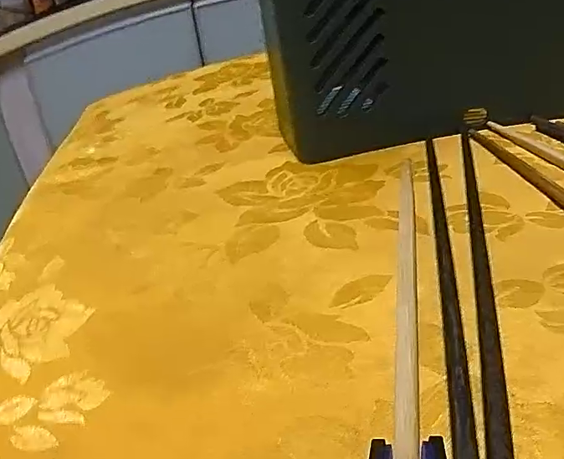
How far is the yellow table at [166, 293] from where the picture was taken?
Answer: 8.1 in
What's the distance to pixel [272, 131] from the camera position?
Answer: 13.2 in
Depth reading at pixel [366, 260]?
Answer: 7.8 in
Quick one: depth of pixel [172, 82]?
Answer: 20.7 in
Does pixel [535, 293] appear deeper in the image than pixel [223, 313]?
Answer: No
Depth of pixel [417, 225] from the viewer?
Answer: 8.3 in
